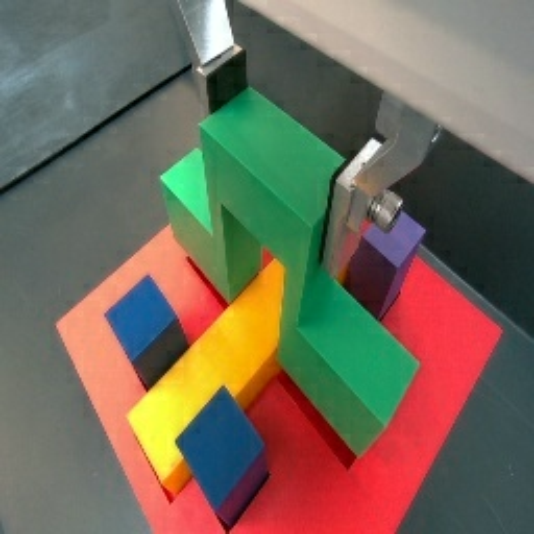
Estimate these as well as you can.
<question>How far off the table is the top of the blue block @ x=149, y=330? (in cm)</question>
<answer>10.9 cm</answer>
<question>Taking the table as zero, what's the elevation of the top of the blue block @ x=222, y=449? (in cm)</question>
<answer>11.1 cm</answer>
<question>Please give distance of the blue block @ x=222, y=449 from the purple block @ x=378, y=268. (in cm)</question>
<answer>12.1 cm</answer>
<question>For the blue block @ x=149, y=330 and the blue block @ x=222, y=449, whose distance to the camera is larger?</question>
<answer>the blue block @ x=149, y=330</answer>
